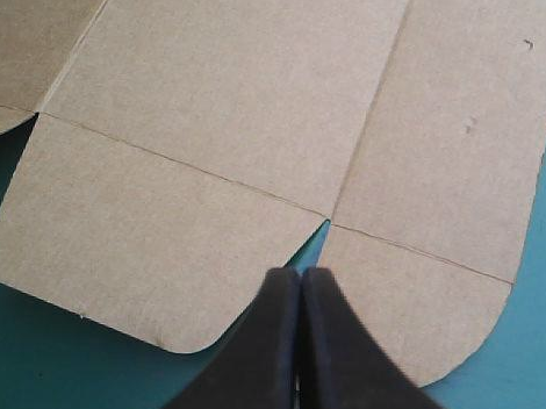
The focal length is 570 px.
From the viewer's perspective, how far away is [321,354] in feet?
0.29

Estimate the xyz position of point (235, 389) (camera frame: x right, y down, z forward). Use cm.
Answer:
(-0.5, 2.4, 7.7)

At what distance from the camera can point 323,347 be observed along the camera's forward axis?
3.49 inches

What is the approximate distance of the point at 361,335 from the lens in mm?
93

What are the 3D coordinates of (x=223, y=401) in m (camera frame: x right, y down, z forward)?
(-0.006, 0.024, 0.075)

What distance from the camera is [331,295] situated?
0.11 meters

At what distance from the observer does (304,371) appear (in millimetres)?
98

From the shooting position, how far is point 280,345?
0.09 m

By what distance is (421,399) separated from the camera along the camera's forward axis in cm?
7.6

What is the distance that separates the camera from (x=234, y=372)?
8.2 cm

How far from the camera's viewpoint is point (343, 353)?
8.7 centimetres
